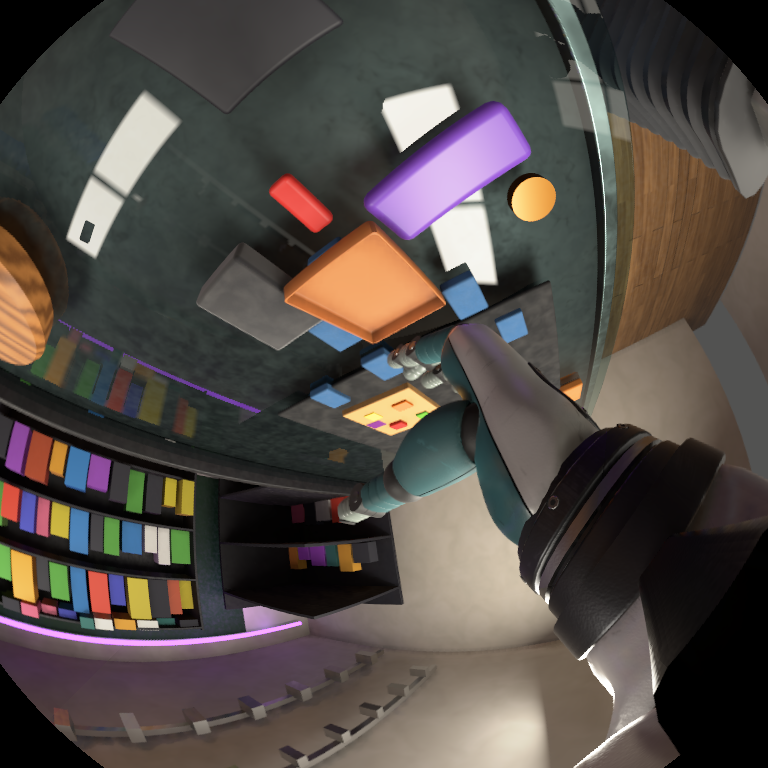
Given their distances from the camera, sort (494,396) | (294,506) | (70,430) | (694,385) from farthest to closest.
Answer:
(294,506), (694,385), (70,430), (494,396)

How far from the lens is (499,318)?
542 mm

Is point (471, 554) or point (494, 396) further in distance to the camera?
point (471, 554)

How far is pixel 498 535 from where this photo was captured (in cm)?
280.1

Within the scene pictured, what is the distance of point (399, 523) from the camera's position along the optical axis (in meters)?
3.543

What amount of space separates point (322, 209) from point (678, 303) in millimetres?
3835

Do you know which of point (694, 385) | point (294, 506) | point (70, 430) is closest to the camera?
point (70, 430)

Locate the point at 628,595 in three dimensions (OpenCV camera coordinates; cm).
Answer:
(4.4, 3.8, 2.7)

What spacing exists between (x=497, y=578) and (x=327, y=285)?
352.0 centimetres

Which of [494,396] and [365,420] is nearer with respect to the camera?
[494,396]

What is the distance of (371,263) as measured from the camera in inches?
14.74

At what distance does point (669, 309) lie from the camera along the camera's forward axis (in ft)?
6.566

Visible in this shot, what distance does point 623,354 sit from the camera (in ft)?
8.585

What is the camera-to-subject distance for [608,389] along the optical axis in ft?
8.632

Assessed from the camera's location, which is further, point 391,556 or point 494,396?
point 391,556

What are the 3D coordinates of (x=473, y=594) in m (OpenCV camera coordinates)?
(1.062, 2.497, 2.642)

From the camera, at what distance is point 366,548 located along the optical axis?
9.454ft

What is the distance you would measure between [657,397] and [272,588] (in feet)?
17.444

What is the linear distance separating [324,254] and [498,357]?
0.301 meters

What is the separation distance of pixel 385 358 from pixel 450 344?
47.3 cm

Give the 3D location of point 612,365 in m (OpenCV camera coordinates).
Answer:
(2.747, -0.222, 2.674)

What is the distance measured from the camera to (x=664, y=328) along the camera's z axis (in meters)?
2.323

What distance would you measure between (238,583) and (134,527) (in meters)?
1.494
